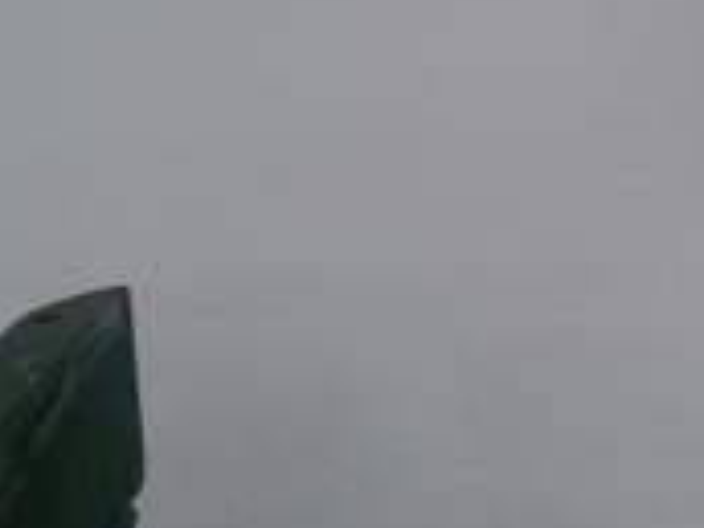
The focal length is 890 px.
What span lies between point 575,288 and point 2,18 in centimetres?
16.5

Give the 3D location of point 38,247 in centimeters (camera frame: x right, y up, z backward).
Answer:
(-6.6, 0.3, -19.0)

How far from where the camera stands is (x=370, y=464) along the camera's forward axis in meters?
0.17

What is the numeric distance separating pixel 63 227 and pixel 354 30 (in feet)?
0.36

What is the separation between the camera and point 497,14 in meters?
0.28

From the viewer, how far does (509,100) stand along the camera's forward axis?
9.83 inches

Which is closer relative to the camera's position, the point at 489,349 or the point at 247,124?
the point at 489,349

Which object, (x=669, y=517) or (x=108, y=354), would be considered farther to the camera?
(x=669, y=517)

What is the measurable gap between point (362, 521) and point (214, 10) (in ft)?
0.53

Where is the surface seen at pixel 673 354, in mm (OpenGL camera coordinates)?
(71, -20, -195)

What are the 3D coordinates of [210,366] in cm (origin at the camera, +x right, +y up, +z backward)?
(-2.8, -2.0, -17.5)

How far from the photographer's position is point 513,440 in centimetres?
17.4

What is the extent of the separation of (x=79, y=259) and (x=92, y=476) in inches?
4.45

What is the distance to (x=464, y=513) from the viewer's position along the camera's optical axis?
0.16 metres

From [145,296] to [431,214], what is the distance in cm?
7.1

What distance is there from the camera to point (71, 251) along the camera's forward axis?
19.1 cm

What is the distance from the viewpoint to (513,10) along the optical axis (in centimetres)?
28.2

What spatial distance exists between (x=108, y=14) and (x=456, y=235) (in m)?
0.12

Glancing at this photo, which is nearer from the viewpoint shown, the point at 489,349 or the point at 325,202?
the point at 489,349

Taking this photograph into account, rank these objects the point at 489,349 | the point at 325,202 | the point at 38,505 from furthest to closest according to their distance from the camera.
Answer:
1. the point at 325,202
2. the point at 489,349
3. the point at 38,505

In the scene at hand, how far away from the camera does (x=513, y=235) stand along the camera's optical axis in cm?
21.3

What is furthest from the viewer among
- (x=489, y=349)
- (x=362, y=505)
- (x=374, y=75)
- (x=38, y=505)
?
(x=374, y=75)

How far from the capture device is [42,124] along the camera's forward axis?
0.708ft
